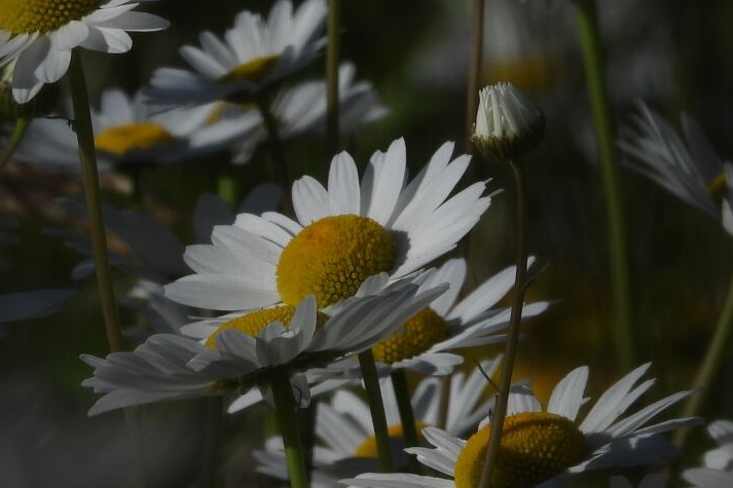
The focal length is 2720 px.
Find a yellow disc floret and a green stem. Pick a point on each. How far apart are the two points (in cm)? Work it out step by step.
Yellow disc floret: pixel (519, 454), depth: about 36.5 cm
Green stem: pixel (111, 322), depth: about 37.6 cm
Offset in the image plane: about 5.7 cm
Depth offset = 37.6 - 36.5 = 1.1 cm
Total distance = sqrt(offset in the image plane^2 + depth offset^2) = sqrt(5.7^2 + 1.1^2) = 5.8 cm
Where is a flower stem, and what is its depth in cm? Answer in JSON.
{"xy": [481, 487], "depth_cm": 33.4}
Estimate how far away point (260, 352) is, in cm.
33.8
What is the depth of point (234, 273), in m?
0.386
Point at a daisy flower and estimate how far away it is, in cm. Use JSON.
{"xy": [518, 459], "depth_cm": 36.5}
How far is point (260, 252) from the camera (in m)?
0.387
